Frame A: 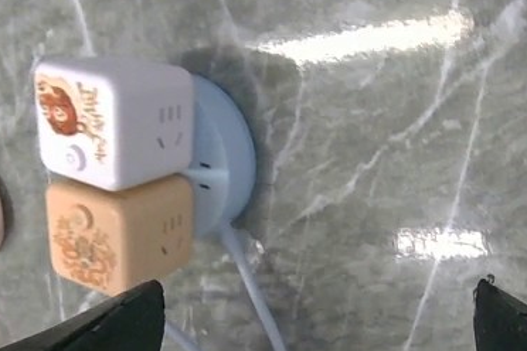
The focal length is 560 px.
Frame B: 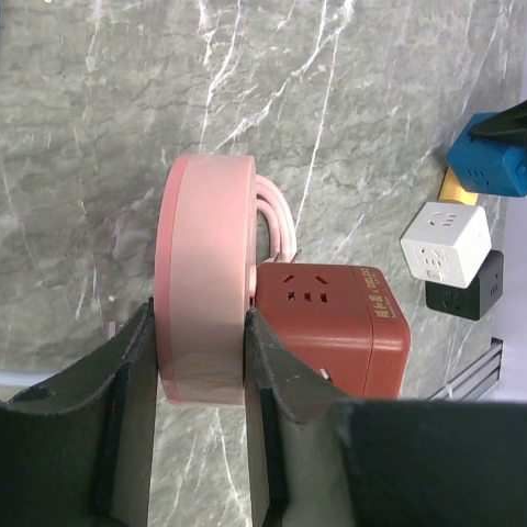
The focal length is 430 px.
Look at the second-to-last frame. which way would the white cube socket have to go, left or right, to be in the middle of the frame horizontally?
right

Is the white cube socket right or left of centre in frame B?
right

